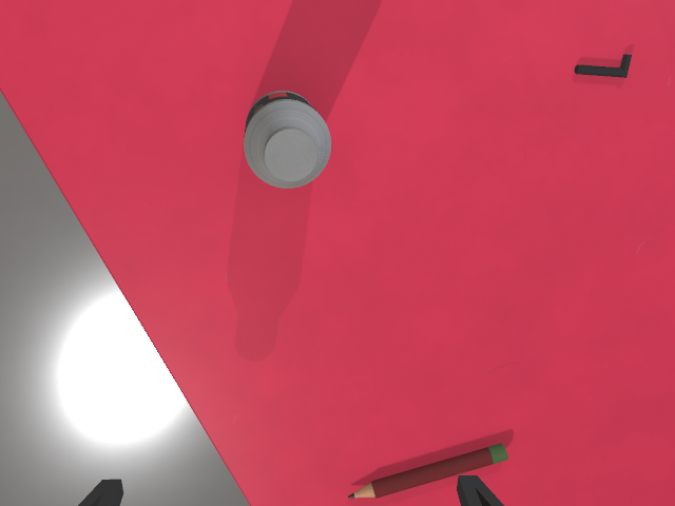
Ranking the marker at (x=432, y=472) and the bottle at (x=286, y=140) by distance from the camera, which comes out farther? Answer: Looks like the marker.
need distance the hex key at (x=605, y=70) to the bottle at (x=286, y=140)
No need to be exact. Answer: Just about 266 mm.
Which is closest to the camera between the spot at (x=168, y=2) and the spot at (x=53, y=332)? Answer: The spot at (x=168, y=2) is closest.
How far are the spot at (x=168, y=2) and the marker at (x=432, y=472) from each other? No need to be exact. Answer: I'd say 444 mm.
